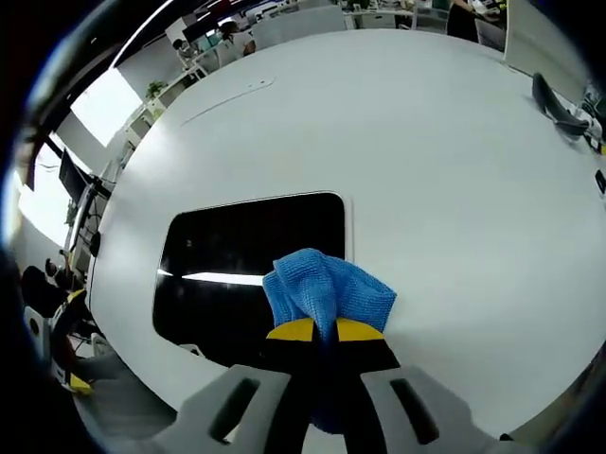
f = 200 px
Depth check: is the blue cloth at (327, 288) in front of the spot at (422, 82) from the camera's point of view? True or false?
True
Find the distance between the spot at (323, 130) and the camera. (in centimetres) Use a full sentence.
Along the camera's viewing axis, the spot at (323, 130) is 22.3 centimeters out.
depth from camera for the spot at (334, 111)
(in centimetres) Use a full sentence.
From the viewpoint of this photo, the spot at (334, 111) is 23.6 centimeters away.
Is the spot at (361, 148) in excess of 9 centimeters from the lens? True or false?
True
